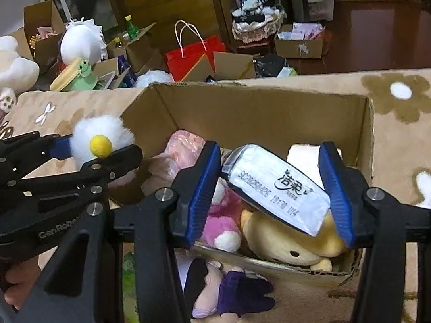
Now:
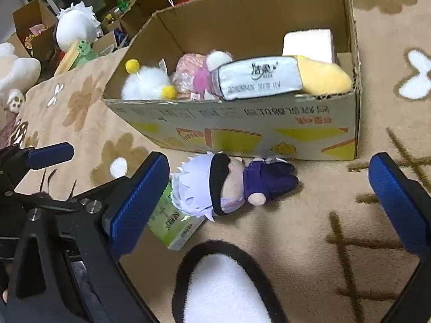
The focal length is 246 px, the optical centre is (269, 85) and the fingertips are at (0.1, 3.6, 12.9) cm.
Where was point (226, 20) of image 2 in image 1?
[229, 112]
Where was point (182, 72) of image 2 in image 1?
[171, 156]
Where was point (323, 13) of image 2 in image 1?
[337, 130]
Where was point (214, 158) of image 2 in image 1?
[191, 266]
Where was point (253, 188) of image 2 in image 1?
[228, 305]
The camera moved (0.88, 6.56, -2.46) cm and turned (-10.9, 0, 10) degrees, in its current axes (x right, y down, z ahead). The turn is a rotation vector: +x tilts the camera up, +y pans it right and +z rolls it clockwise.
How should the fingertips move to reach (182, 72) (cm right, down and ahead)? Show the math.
In image 1: (171, 156)
Lens distortion: too large to triangulate
Depth by eye ≈ 29.5 cm
Right of the camera ≈ -10.9 cm
Down from the camera ≈ -1.5 cm
From the fingertips = (right, down, depth) - fingertips = (-10.9, -1.5, 29.5) - (0.1, 3.6, 12.9) = (-11.0, -5.1, 16.6) cm
If I closed now, would that point be between the fingertips? no
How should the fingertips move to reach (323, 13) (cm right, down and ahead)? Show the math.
In image 1: (337, 130)
Lens distortion: too large to triangulate
Depth by eye ≈ 25.2 cm
Right of the camera ≈ 5.8 cm
Down from the camera ≈ -7.7 cm
From the fingertips = (right, down, depth) - fingertips = (5.8, -7.7, 25.2) - (0.1, 3.6, 12.9) = (5.7, -11.3, 12.3) cm
If I closed now, would that point be between the fingertips? no
